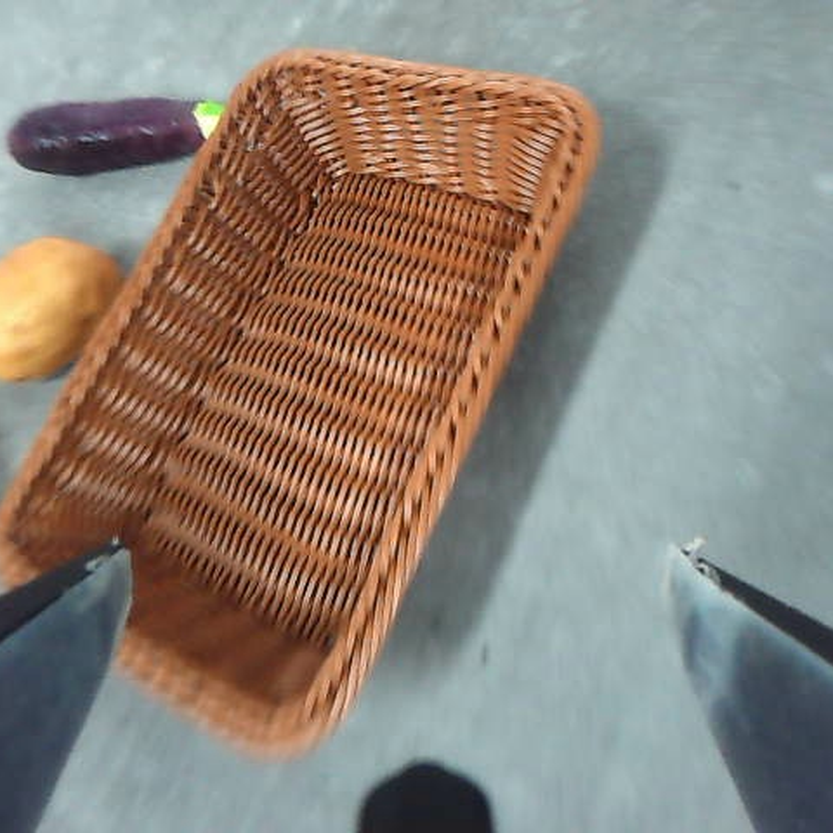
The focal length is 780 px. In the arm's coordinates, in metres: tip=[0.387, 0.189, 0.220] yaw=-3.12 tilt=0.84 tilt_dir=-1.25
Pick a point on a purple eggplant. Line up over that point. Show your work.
Purple eggplant: at (77, 137)
Going straight down, the gripper lands at: (565, 678)
Gap right in the picture ≈ -0.250 m
Gap up in the picture ≈ 0.291 m
Picture right, in the arm's axes = (cos(yaw), sin(yaw)) = (cos(-3.12), sin(-3.12)) = (-1.000, -0.022)
Picture up, in the arm's axes = (-sin(yaw), cos(yaw)) = (0.022, -1.000)
Move = gap right × picture right + gap up × picture up = -0.250 × (-1.000, -0.022) + 0.291 × (0.022, -1.000) = (0.256, -0.285) m
Goal = tip + move = (0.387, 0.189) + (0.256, -0.285) = (0.643, -0.096) m
Distance to move = √(0.256² + (-0.285)²) = 0.383 m
Lined up before the move (within 0.02 m)? 0.383 ≥ 0.02, so no
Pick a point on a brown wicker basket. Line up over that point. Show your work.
Brown wicker basket: at (266, 417)
Going straight down, the gripper lands at: (565, 678)
Gap right in the picture ≈ -0.130 m
Gap up in the picture ≈ 0.118 m
Picture right, in the arm's axes = (cos(yaw), sin(yaw)) = (cos(-3.12), sin(-3.12)) = (-1.000, -0.022)
Picture up, in the arm's axes = (-sin(yaw), cos(yaw)) = (0.022, -1.000)
Move = gap right × picture right + gap up × picture up = -0.130 × (-1.000, -0.022) + 0.118 × (0.022, -1.000) = (0.133, -0.115) m
Goal = tip + move = (0.387, 0.189) + (0.133, -0.115) = (0.520, 0.074) m
Distance to move = √(0.133² + (-0.115)²) = 0.176 m
Lined up before the move (within 0.02 m)? 0.176 ≥ 0.02, so no
